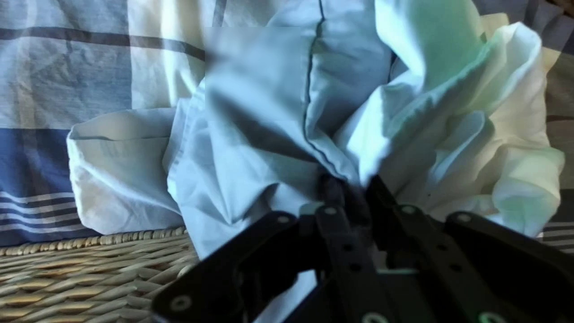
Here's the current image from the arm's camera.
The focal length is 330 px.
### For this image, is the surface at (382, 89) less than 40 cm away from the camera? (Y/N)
Y

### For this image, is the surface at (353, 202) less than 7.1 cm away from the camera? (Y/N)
N

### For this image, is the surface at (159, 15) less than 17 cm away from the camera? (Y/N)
N

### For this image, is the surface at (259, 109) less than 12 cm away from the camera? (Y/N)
N

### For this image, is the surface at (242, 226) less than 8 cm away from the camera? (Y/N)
N

